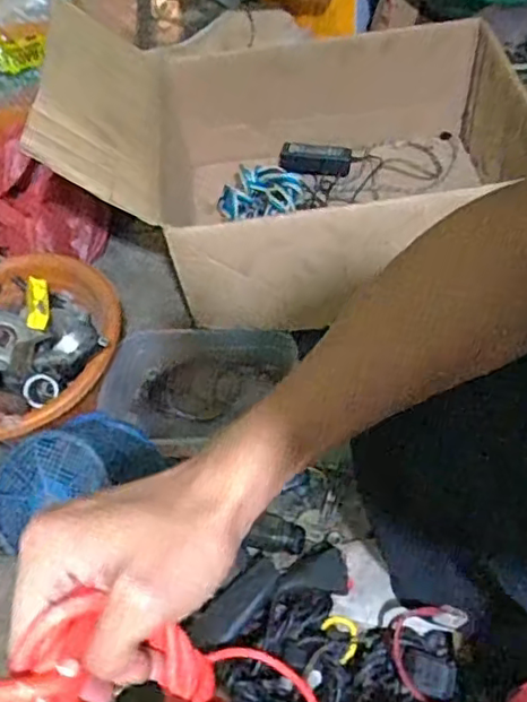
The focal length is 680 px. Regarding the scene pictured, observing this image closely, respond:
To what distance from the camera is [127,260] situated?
1.098 meters

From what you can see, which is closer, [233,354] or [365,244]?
[365,244]

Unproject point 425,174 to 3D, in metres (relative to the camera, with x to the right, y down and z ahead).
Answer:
(0.261, -0.284, 1.080)

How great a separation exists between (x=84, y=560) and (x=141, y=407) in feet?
2.097

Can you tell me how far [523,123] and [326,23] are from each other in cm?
53.2

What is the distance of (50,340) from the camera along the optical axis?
0.801 metres

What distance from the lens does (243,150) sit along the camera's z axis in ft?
3.729

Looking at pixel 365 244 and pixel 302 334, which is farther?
pixel 302 334

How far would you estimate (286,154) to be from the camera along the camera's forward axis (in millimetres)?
1079

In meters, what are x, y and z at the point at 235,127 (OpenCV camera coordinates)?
(-0.044, -0.360, 1.083)

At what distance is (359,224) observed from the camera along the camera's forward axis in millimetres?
780

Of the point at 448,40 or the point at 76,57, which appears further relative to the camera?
the point at 448,40

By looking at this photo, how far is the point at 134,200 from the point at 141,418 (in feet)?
0.934

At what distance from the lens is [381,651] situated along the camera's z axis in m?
0.709

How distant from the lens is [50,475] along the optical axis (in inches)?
28.75

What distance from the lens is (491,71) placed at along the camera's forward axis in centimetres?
93.3

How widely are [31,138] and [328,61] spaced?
45.6 centimetres

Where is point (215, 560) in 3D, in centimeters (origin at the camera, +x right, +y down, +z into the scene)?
(-2.0, 8.6, 28.4)

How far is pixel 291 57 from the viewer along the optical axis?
0.941 m

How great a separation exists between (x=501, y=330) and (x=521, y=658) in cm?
46.5

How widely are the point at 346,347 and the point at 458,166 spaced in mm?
855

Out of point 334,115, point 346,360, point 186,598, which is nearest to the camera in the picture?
point 186,598

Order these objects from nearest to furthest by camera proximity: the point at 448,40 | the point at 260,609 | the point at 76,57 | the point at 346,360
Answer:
1. the point at 346,360
2. the point at 260,609
3. the point at 76,57
4. the point at 448,40
